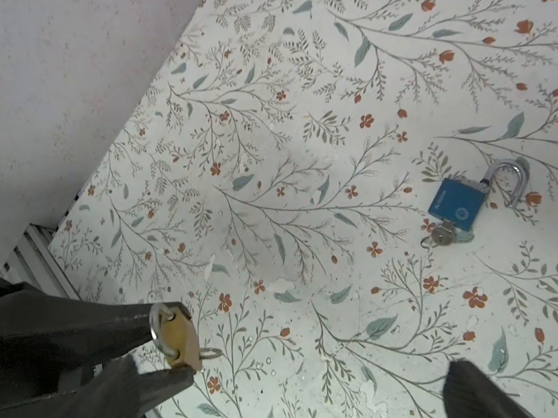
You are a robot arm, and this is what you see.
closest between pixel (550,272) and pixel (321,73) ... pixel (550,272)
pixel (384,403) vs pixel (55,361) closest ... pixel (55,361)
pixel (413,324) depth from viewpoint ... 319 mm
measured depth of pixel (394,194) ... 356 mm
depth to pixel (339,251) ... 369 mm
